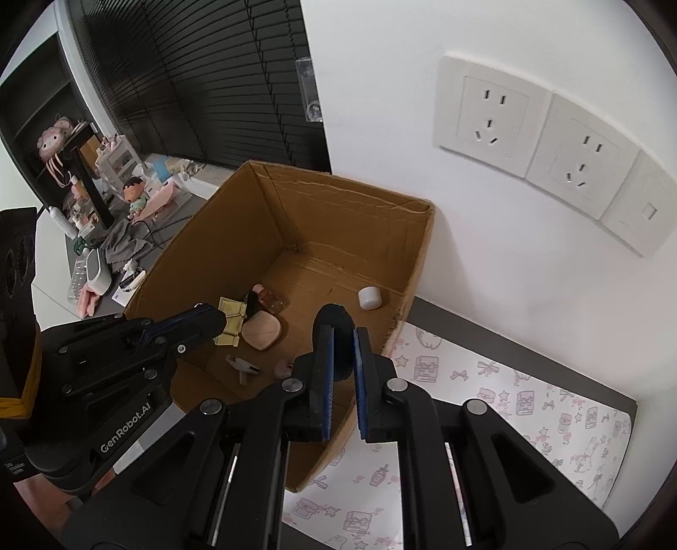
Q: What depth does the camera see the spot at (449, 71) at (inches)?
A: Maybe 5.2 in.
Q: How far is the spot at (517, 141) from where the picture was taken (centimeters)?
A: Roughly 14.2 cm.
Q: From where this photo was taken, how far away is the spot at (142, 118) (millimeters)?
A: It's 537 mm away.
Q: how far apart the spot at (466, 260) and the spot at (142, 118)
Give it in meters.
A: Somewhere around 0.932 m.
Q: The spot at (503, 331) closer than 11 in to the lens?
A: nope
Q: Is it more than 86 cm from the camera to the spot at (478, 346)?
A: nope
